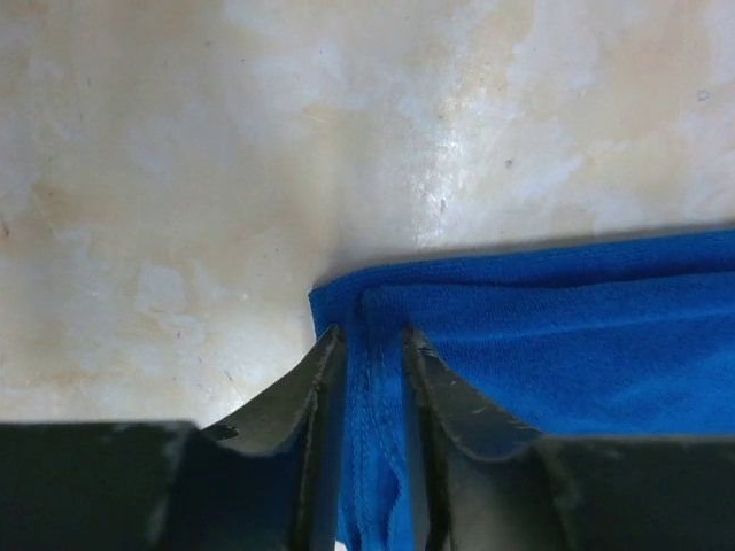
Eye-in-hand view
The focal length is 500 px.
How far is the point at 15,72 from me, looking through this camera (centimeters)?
11.1 cm

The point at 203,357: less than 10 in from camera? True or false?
True

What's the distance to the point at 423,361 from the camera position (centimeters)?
12.9 cm

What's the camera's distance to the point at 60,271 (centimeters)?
13.5 cm

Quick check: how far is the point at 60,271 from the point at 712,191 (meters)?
0.206 m

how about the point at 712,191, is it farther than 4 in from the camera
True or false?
True

